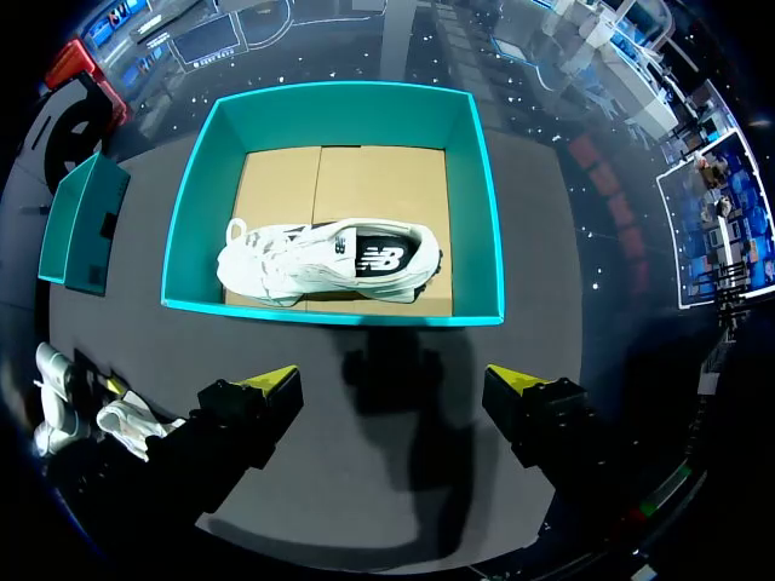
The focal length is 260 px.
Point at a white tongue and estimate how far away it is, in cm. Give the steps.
Pixel: (340, 254)
Edges: (339, 231), (339, 274)
Span in pixels = 274 - 231 = 43 px
True span ≈ 4.5 cm
Depth = focal length * true span / span in pixels = 260 * 4.5 / 43 = 27.2 cm
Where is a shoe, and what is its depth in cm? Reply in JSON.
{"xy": [380, 259], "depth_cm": 31.4}
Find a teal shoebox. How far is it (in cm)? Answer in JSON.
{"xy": [316, 114], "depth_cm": 31.0}
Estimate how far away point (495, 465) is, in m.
0.335
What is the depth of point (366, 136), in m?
0.366
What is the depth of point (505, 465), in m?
0.335
